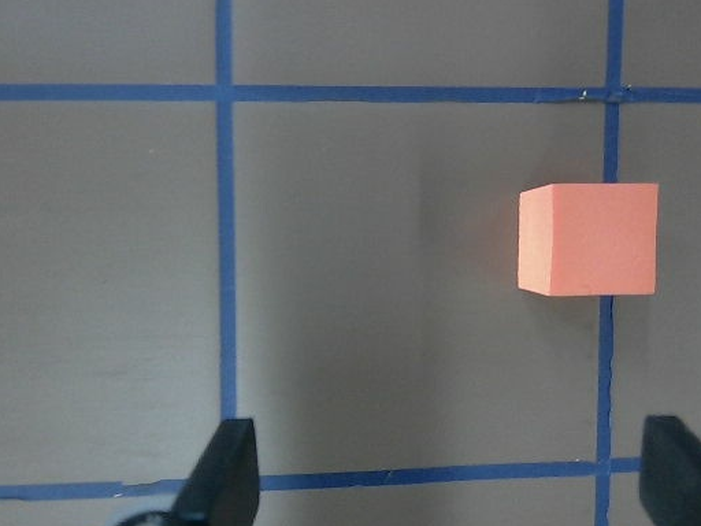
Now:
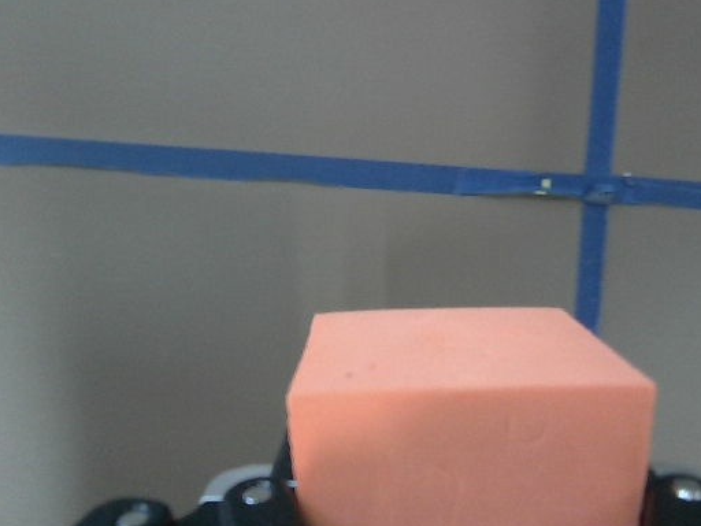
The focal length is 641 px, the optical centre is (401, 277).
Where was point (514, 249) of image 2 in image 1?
[568, 131]
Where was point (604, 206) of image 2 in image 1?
[617, 104]
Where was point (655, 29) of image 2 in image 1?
[638, 3]
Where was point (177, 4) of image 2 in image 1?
[381, 9]
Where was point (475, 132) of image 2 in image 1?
[543, 67]
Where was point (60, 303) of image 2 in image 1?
[325, 173]
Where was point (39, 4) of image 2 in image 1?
[311, 14]
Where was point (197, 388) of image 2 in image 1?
[399, 218]
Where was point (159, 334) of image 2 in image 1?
[377, 189]
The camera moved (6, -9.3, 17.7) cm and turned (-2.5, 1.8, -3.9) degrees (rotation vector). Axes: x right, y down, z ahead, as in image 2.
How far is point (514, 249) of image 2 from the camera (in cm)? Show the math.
Match in image 1: (568, 131)
Lens distortion: small
Corrected for the turn = (568, 131) rotated by (2.5, -1.8, 3.9) degrees = (559, 114)
Shift in y = 114 - 249 = -135 px
Pixels from centre = 114 - 277 = -163 px
Depth = (focal length · move down - pixels from centre · move ahead) / shift = (641 · (-9.3) - (-163) · 17.7) / (-135) = (-5961.3 - (-2885.1)) / (-135) = -3076.2 / (-135) = 22.8 cm
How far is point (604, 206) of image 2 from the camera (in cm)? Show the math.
Match in image 1: (617, 104)
Lens distortion: small
Corrected for the turn = (617, 104) rotated by (2.5, -1.8, 3.9) degrees = (609, 90)
Shift in y = 90 - 206 = -116 px
Pixels from centre = 90 - 277 = -187 px
Depth = (focal length · move down - pixels from centre · move ahead) / shift = (641 · (-9.3) - (-187) · 17.7) / (-116) = (-5961.3 - (-3309.9)) / (-116) = -2651.4 / (-116) = 22.9 cm
